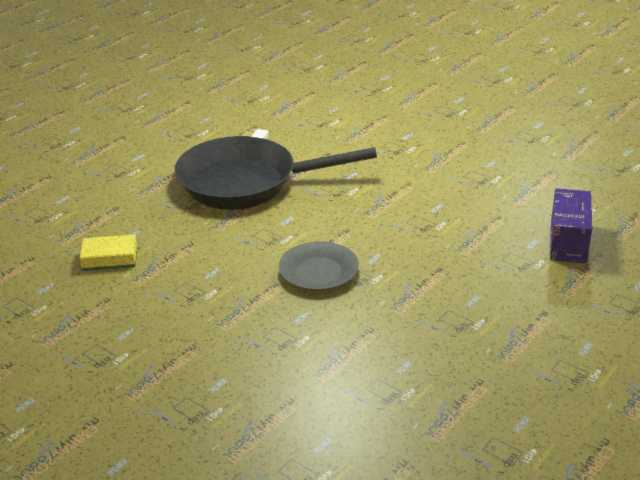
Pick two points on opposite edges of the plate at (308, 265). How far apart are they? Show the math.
True size ≈ 14.0 cm
Edges: (279, 265), (358, 265)
Apparent size = 358 - 279 = 79 px
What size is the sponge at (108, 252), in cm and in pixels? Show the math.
True size ≈ 10.1 cm
Edges: (80, 255), (136, 250)
Apparent size = √((136 - 80)² + (255 - 250)²) = 56 px
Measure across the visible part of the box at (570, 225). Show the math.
True size ≈ 6.8 cm
Edges: (551, 224), (591, 227)
Apparent size = √((591 - 551)² + (227 - 224)²) = 40 px
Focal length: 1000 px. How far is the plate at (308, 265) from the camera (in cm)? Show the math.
Depth = focal length · true size / apparent size = 1000 · 14.0 / 79 = 177.2 cm
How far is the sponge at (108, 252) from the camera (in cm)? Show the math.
Depth = focal length · true size / apparent size = 1000 · 10.1 / 56 = 180.4 cm
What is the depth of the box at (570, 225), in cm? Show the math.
Depth = focal length · true size / apparent size = 1000 · 6.8 / 40 = 170.0 cm
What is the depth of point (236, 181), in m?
2.027
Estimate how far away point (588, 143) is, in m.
2.124
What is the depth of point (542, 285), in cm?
172.5
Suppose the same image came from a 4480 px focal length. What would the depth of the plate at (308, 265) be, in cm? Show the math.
Depth = focal length · true size / apparent size = 4480 · 14.0 / 79 = 793.9 cm
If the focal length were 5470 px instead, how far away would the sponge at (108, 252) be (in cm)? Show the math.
Depth = focal length · true size / apparent size = 5470 · 10.1 / 56 = 986.6 cm
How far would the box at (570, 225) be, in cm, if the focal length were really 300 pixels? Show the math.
Depth = focal length · true size / apparent size = 300 · 6.8 / 40 = 51.0 cm
